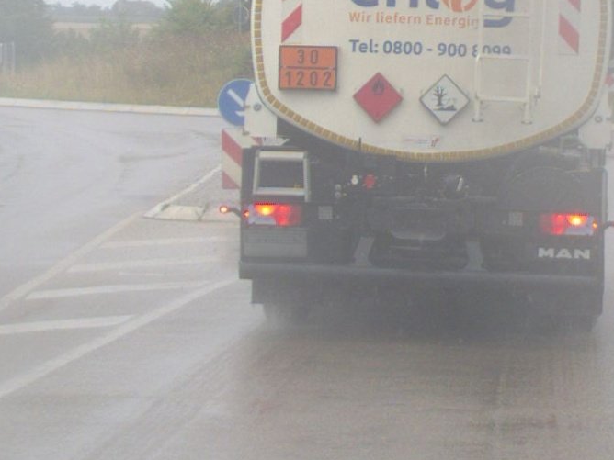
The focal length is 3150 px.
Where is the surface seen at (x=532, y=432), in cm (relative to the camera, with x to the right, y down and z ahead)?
(146, 131, 2047)

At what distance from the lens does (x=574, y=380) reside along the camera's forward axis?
20.5 meters

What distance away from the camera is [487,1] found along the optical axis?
20.5m

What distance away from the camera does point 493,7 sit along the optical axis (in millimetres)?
20536

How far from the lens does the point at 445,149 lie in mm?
20534

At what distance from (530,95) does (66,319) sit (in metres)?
3.38

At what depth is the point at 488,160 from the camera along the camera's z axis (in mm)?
20543

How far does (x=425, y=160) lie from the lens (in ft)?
67.4

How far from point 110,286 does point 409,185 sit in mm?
2062

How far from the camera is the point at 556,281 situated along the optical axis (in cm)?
2057

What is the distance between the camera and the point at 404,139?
2054 centimetres

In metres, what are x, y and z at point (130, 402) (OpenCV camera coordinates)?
(-1.14, 1.11, 20.47)

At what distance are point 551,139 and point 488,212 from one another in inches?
24.7

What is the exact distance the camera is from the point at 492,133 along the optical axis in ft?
67.5

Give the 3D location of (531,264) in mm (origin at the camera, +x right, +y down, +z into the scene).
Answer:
(1463, 224, 20525)

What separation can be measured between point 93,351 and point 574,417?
10.4 ft

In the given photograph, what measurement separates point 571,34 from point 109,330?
11.8ft

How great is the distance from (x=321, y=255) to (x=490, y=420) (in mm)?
1540
